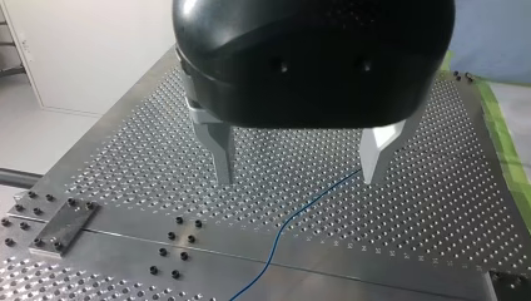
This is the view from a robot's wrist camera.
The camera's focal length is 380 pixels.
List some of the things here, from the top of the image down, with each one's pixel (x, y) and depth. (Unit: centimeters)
white cabinet: [82, 57], 178.0 cm
green tape: [515, 176], 69.7 cm
metal bar: [8, 177], 67.3 cm

